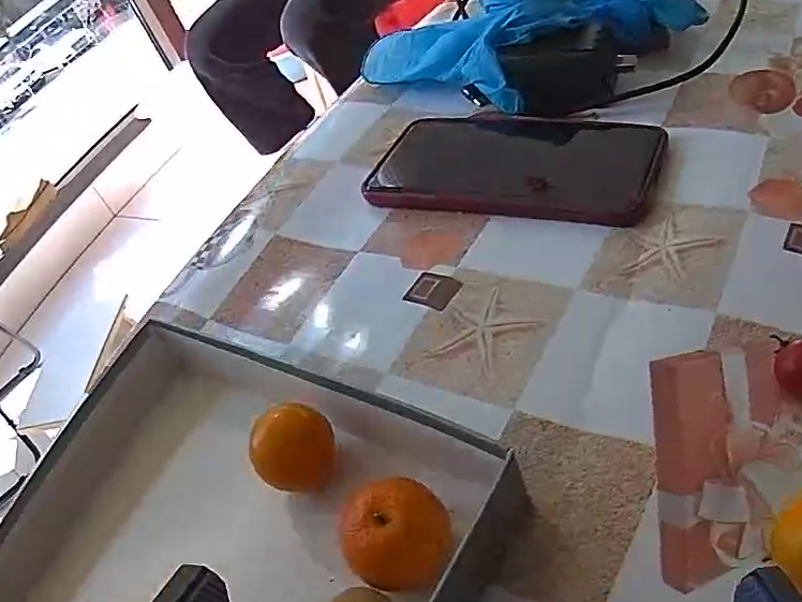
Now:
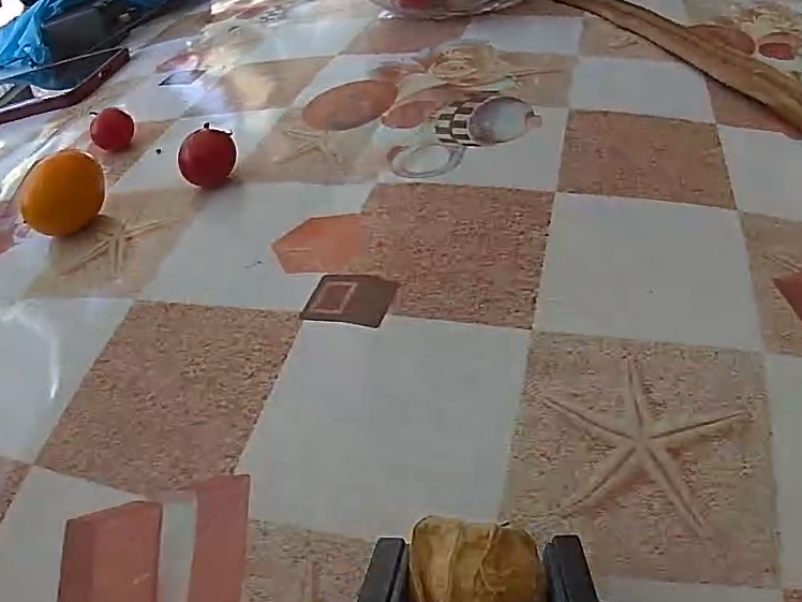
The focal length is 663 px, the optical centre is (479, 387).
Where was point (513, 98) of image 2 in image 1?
out of view
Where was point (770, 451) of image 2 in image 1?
out of view
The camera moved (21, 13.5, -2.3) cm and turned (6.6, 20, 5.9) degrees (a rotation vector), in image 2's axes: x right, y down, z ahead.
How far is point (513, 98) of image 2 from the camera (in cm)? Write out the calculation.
In image 1: out of view, so can't triangulate
Depth ≈ 26.1 cm
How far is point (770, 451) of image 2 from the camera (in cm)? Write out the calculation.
In image 1: out of view, so can't triangulate
Depth ≈ 14.2 cm
